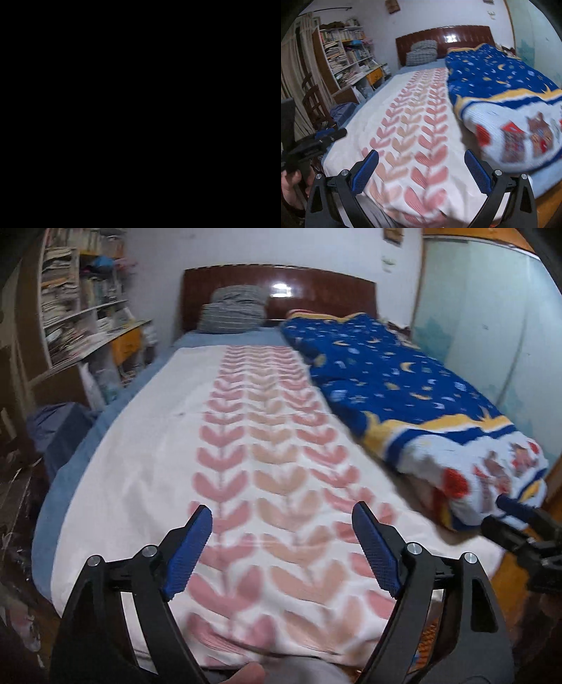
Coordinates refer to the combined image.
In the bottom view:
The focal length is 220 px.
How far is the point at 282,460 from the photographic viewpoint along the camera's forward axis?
44.3 centimetres

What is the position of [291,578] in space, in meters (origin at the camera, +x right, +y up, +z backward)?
(0.014, -0.161, -0.248)

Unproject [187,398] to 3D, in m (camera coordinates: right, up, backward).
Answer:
(-0.276, 0.168, -0.593)

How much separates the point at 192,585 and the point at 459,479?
426mm

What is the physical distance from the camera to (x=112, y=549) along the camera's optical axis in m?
0.251

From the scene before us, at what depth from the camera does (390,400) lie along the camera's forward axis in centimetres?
53.4

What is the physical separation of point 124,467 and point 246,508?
0.285 meters

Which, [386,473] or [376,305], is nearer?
[386,473]

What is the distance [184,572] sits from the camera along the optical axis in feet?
0.234

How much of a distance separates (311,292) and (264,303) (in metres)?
0.476

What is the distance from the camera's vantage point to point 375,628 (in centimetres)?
18.2

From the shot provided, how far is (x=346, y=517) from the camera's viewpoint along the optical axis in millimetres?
336

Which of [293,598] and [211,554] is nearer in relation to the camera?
[293,598]

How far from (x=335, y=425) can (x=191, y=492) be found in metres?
0.394

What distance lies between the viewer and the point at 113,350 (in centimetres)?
90.7

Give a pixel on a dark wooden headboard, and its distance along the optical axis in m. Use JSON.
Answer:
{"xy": [315, 290], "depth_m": 1.503}

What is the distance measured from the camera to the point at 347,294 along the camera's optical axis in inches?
60.46

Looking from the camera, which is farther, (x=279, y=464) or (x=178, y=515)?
(x=279, y=464)
